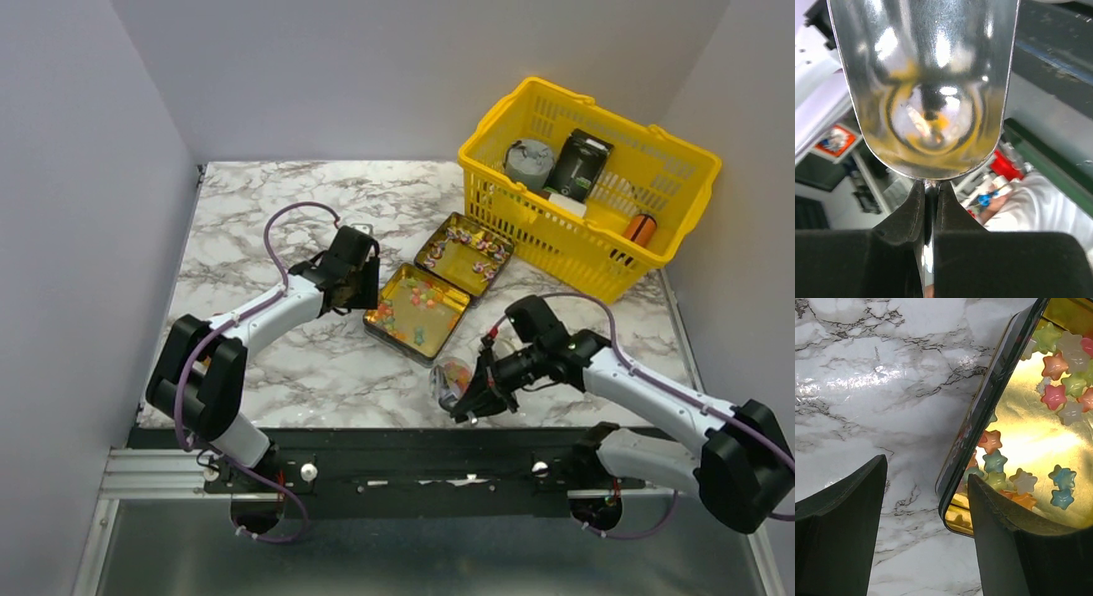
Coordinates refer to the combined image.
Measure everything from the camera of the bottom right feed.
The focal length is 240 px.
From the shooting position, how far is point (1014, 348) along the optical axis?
0.154 meters

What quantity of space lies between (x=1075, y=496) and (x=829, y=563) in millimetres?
225

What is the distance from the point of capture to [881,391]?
193 millimetres

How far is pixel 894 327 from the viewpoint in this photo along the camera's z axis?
18.3cm

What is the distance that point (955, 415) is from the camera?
0.672 ft

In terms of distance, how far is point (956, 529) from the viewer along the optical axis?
17.0 cm

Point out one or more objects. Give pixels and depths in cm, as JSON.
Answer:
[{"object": "dark tin wall", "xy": [983, 403], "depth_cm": 16.8}, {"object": "candies", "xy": [1073, 385], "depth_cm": 20.4}]

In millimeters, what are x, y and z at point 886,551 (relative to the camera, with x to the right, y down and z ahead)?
(-55, 100, 227)

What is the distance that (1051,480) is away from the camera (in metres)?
0.223

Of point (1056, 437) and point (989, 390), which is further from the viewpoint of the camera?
point (1056, 437)

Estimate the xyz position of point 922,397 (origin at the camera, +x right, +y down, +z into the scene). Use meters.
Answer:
(-0.018, -0.041, 0.198)

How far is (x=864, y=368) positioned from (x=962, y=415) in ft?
0.283

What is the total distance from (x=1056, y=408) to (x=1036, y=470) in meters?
0.056

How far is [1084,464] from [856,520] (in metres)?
0.208

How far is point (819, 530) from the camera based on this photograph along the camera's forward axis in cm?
6.7

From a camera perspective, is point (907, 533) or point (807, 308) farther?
point (907, 533)

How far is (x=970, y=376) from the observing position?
198mm

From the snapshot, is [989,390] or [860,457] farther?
[860,457]
